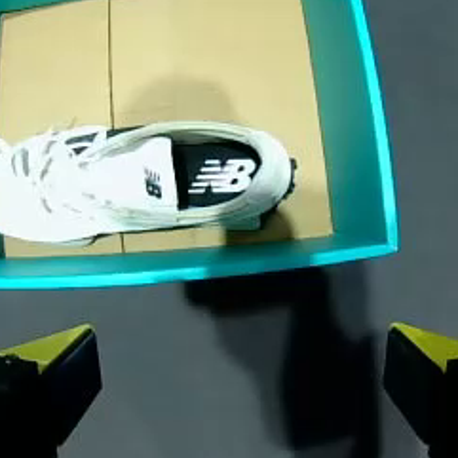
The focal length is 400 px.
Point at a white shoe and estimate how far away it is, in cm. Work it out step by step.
Pixel: (130, 179)
Endpoints: (130, 129), (141, 233)
Size in the image = sqrt((141 - 130)**2 + (233 - 129)**2) = 105 px
Actual size ~ 8.3 cm
Depth = focal length * actual size / size in the image = 400 * 8.3 / 105 = 31.6 cm
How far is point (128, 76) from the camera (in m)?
0.40
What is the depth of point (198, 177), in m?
0.35
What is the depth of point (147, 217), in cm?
30.0
